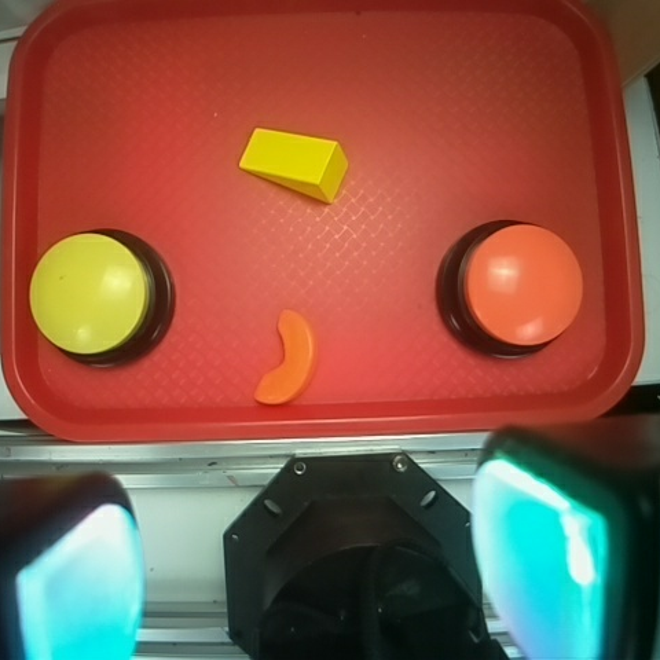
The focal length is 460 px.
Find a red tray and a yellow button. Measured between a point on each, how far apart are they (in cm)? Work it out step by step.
Red tray: at (443, 165), depth ≈ 29.4 cm
Yellow button: at (91, 292), depth ≈ 25.1 cm
Difference in the image plane ≈ 22.7 cm
Depth difference = 29.4 − 25.1 = 4.3 cm
Distance = √(difference in the image plane² + depth difference²) = √(22.7² + 4.3²) = 23.1 cm
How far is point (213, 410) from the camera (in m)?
0.28
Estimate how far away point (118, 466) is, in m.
0.28
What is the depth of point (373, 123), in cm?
29.6
